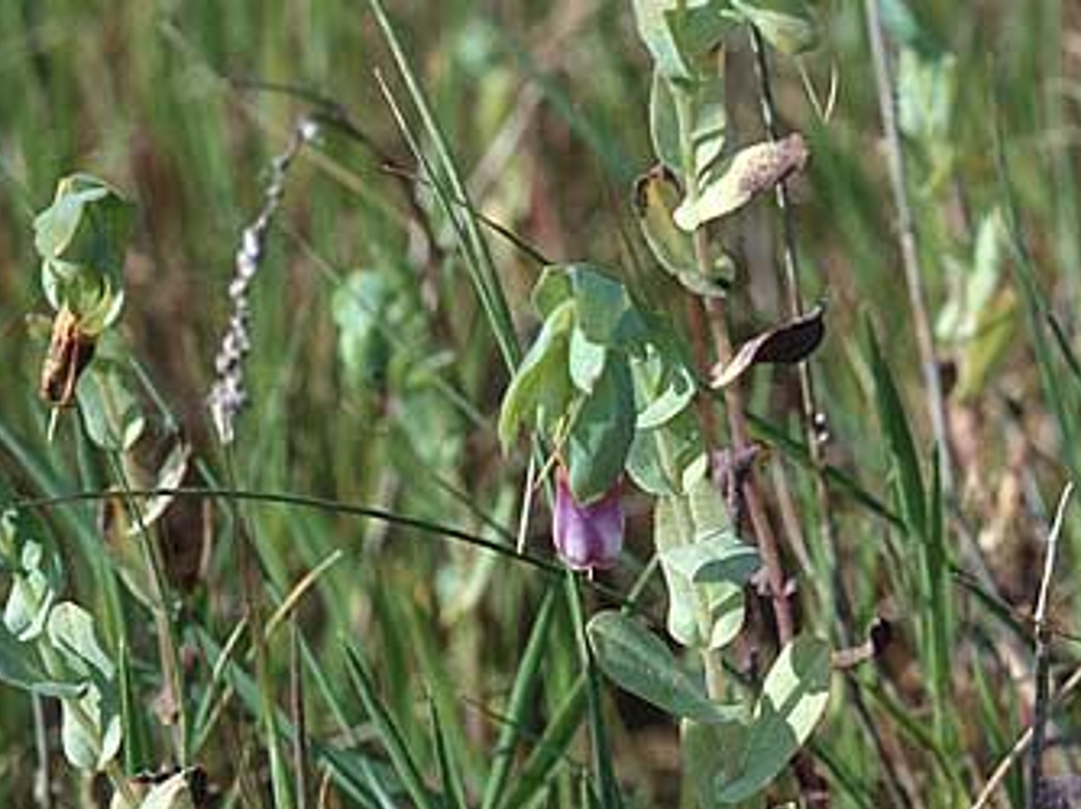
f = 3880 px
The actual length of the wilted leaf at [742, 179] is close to 1.9 cm.
